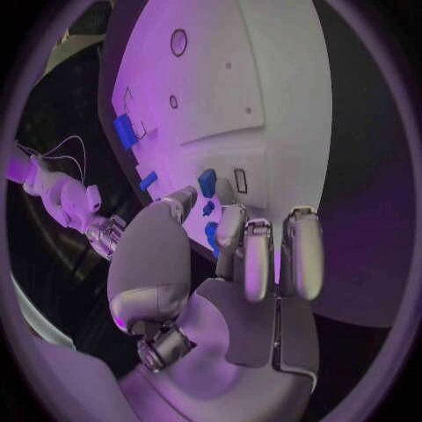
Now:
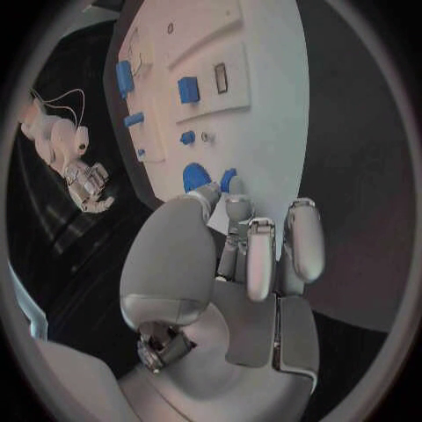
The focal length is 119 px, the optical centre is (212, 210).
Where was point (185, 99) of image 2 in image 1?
[206, 194]
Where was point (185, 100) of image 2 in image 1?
[207, 195]
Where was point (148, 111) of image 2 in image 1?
[160, 171]
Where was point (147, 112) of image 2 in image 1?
[160, 172]
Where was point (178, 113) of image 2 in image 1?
[196, 188]
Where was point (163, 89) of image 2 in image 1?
[176, 160]
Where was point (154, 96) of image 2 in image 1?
[165, 161]
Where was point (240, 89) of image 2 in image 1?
[259, 194]
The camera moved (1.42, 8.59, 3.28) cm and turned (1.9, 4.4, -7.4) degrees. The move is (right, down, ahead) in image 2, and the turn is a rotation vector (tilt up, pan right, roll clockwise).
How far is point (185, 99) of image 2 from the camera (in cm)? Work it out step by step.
Same point in image 1: (206, 194)
Lens distortion: too large to triangulate
Depth: about 10.5 cm
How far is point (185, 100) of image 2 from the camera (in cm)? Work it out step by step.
Same point in image 1: (207, 195)
Lens distortion: too large to triangulate
Depth: about 10.5 cm
